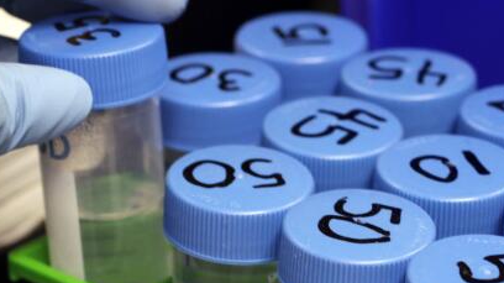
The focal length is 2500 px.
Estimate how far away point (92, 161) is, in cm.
59.1
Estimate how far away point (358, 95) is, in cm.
61.6
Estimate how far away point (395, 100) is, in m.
0.608
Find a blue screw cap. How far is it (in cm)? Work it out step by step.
Pixel: (351, 250)
Opposite edges: (279, 272), (432, 225)
Apparent span = sqrt((432 - 279)**2 + (272 - 225)**2) = 160 px
Physical span ~ 3.5 cm
Distance from the camera = focal length * physical span / apparent span = 2500 * 3.5 / 160 = 54.7 cm
